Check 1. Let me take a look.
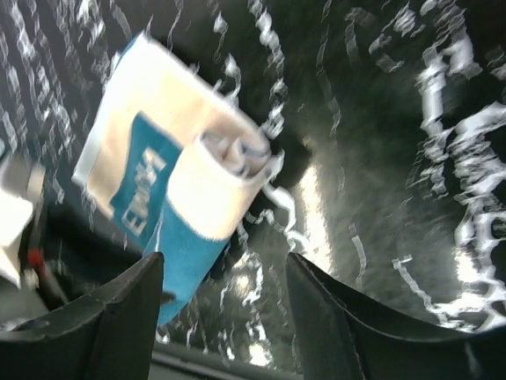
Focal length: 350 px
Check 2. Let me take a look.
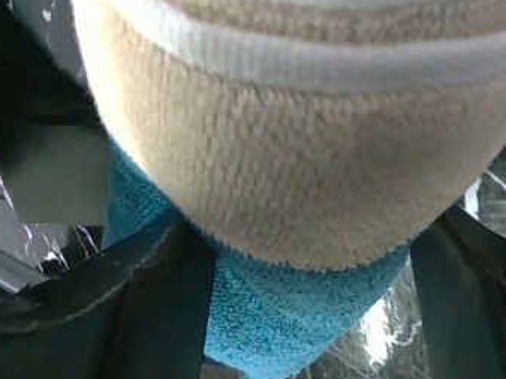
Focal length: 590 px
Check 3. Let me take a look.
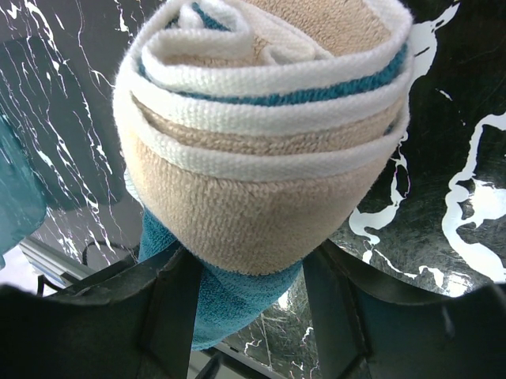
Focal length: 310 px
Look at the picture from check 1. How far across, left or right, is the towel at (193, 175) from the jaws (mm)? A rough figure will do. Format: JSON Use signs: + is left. {"left_mm": 21}
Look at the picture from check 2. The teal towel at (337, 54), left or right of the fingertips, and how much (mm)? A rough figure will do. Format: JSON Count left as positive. {"left_mm": -4}
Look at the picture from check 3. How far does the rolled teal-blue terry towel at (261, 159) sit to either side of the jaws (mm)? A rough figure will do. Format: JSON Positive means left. {"left_mm": -3}
